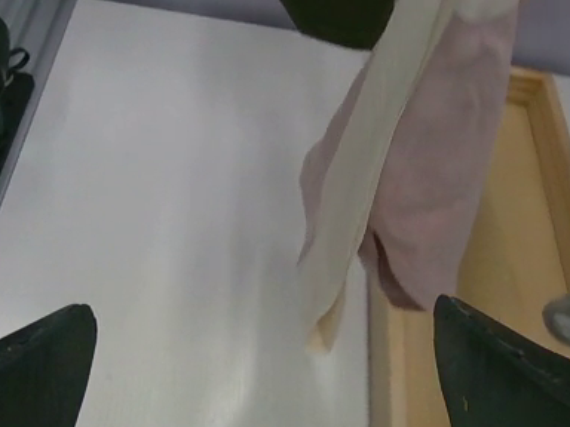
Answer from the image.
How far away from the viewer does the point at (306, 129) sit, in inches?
Roughly 27.6 in
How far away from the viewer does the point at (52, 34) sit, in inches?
Roughly 28.1 in
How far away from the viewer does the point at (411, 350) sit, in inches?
Roughly 21.8 in
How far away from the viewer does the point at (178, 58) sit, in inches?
Roughly 28.8 in
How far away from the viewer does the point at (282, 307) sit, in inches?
Roughly 22.0 in
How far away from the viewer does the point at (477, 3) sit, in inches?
Roughly 9.2 in
